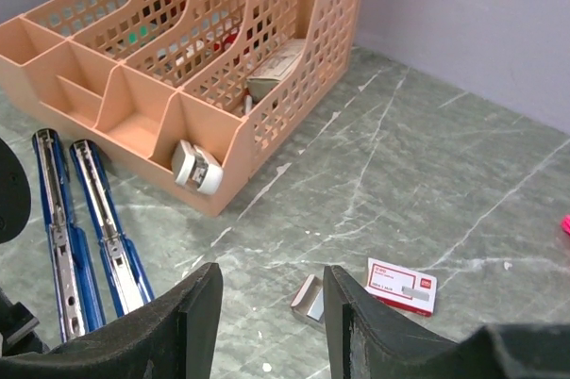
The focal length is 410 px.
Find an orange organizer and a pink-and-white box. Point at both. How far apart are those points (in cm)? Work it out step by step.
Orange organizer: pixel (125, 71), depth ≈ 43.7 cm
Pink-and-white box: pixel (401, 287), depth ≈ 38.8 cm
Offset in the image plane ≈ 36.0 cm
Depth offset = 43.7 − 38.8 = 4.9 cm
Straight-line distance = √(offset in the image plane² + depth offset²) = √(36.0² + 4.9²) = 36.3 cm
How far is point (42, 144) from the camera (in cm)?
44.4
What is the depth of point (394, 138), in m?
0.520
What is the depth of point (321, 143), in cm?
50.7
